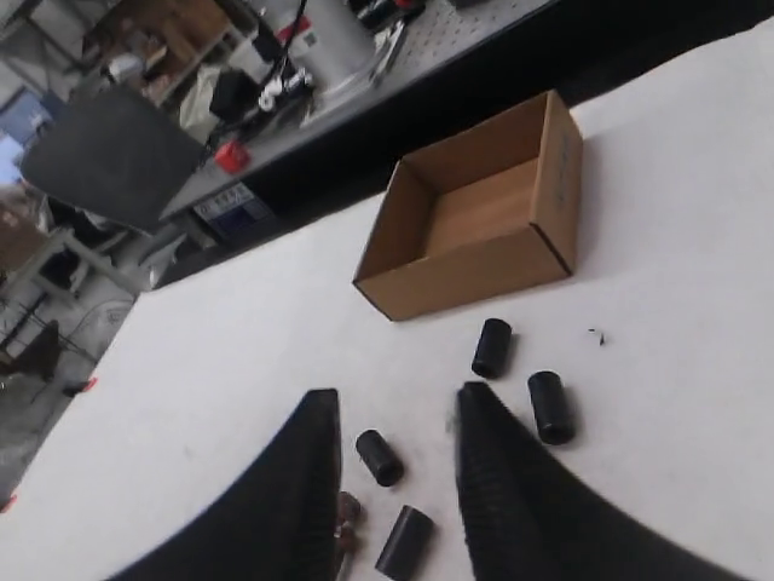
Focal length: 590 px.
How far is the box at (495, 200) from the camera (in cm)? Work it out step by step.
Actual size ≈ 15.7 cm
Opposite edges: (371, 233), (580, 179)
Size in the image = sqrt((580 - 371)^2 + (233 - 179)^2) = 216 px
Depth = focal length * actual size / size in the image = 590 * 15.7 / 216 = 42.9 cm
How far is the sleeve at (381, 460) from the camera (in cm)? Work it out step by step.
Actual size ≈ 3.5 cm
Opposite edges: (362, 432), (396, 482)
Size in the image = sqrt((396 - 362)^2 + (482 - 432)^2) = 60 px
Depth = focal length * actual size / size in the image = 590 * 3.5 / 60 = 34.4 cm
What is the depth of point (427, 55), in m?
0.698
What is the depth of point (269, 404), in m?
0.467
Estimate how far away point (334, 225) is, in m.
0.613
